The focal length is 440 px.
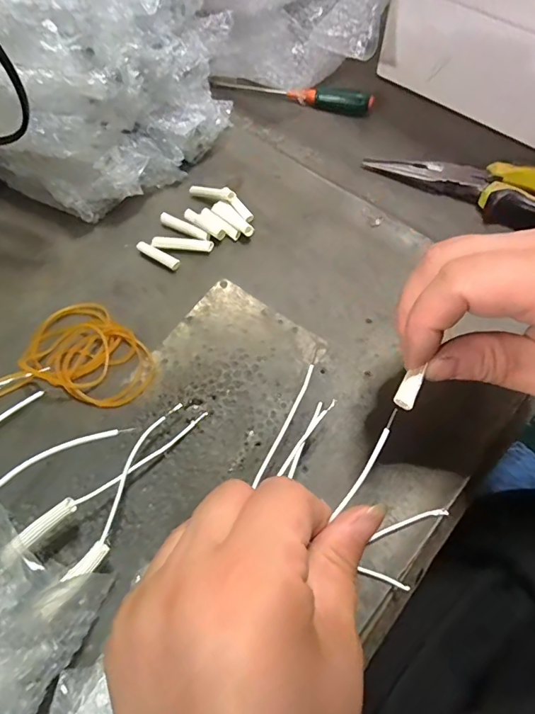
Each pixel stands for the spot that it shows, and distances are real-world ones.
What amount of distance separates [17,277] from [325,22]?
1.011ft

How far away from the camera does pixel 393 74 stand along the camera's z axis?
0.403 m

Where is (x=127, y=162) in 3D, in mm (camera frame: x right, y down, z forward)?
(-101, -139, 318)

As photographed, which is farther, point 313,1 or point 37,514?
point 313,1

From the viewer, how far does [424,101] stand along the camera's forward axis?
39.7 cm

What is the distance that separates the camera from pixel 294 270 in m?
0.311

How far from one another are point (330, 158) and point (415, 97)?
11.3 centimetres

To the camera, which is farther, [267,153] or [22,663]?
[267,153]

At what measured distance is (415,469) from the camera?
0.806 feet

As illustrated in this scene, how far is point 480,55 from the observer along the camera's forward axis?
0.344m

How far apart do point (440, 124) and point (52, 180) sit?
12.69 inches

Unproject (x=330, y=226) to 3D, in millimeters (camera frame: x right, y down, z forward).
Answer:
(46, -97, 329)

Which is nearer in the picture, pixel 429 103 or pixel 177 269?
pixel 177 269

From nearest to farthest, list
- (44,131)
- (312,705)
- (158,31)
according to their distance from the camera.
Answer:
(312,705) → (44,131) → (158,31)

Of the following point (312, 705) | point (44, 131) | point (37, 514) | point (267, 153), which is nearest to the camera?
point (312, 705)

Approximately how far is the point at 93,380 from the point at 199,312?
0.255 ft

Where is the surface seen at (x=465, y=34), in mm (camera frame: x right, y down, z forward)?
(152, -247, 340)

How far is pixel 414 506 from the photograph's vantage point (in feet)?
0.773

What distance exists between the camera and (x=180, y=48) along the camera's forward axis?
1.048 ft

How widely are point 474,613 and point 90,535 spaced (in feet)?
0.704

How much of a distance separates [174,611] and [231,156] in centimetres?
33.7

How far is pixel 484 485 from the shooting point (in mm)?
386

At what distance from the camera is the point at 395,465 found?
24.8 centimetres
